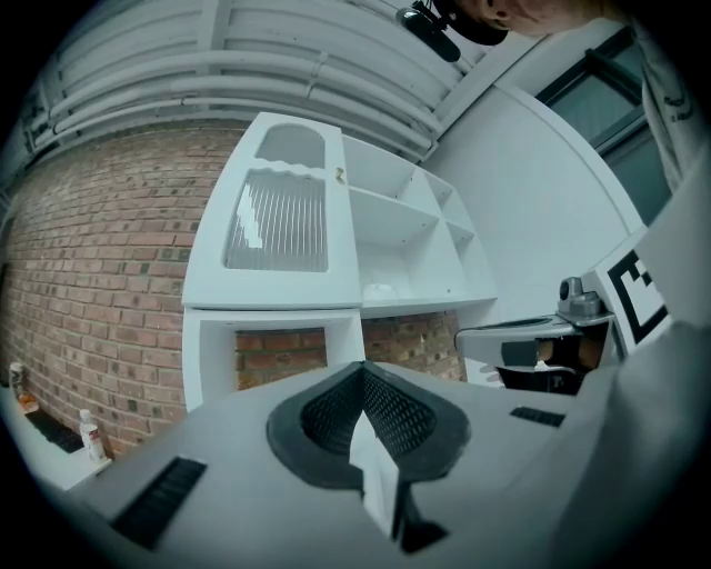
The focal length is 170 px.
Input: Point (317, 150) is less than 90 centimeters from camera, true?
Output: Yes
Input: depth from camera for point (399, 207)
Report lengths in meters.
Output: About 0.504 meters.
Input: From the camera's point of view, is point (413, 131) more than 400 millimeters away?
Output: Yes
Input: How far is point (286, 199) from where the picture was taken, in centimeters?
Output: Roughly 31.4 centimeters from the viewpoint.
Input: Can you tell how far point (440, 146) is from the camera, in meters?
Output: About 1.163 meters from the camera.
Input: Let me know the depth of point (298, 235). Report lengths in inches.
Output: Roughly 11.8 inches.
